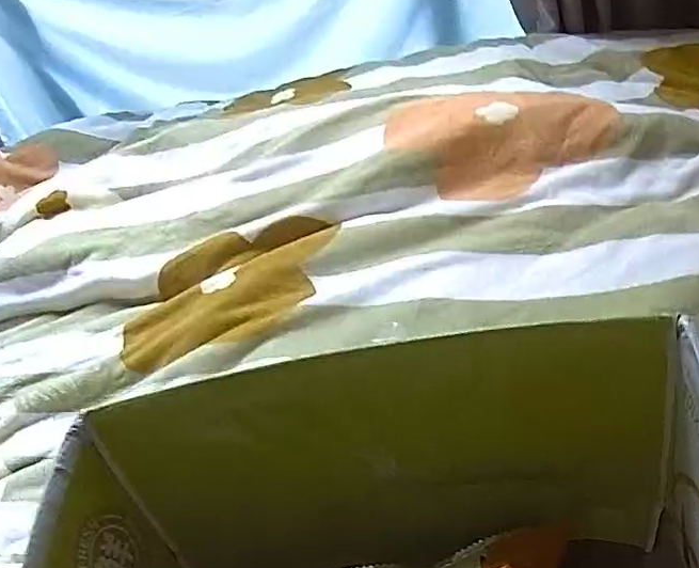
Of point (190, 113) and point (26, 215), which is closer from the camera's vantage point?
point (26, 215)

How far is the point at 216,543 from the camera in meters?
0.29

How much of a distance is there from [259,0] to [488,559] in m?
1.32

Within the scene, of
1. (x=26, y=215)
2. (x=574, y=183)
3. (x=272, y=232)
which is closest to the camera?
(x=574, y=183)

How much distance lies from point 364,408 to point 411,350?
32 millimetres

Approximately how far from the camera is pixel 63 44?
1367mm

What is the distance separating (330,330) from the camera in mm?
656

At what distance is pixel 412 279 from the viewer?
0.68 meters

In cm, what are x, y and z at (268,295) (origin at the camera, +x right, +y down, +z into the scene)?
(-9.0, 1.1, 72.4)

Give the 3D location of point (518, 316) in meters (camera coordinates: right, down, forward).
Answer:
(0.163, 0.029, 0.619)

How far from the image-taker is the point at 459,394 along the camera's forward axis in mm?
235

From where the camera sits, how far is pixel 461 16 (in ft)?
4.26

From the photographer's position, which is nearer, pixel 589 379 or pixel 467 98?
pixel 589 379

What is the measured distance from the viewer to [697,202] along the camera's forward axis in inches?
25.11

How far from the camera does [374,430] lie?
0.25 m

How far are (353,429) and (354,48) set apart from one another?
124.4cm

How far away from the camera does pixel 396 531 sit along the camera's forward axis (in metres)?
0.28

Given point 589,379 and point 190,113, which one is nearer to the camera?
point 589,379

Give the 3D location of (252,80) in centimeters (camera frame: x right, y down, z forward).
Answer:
(-22.1, -46.0, 141.0)

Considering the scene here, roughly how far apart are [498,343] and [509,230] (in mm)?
497

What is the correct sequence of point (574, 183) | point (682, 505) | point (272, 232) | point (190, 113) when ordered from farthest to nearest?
point (190, 113), point (272, 232), point (574, 183), point (682, 505)

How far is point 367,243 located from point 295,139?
0.27 metres

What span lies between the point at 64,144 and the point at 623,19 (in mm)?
1099
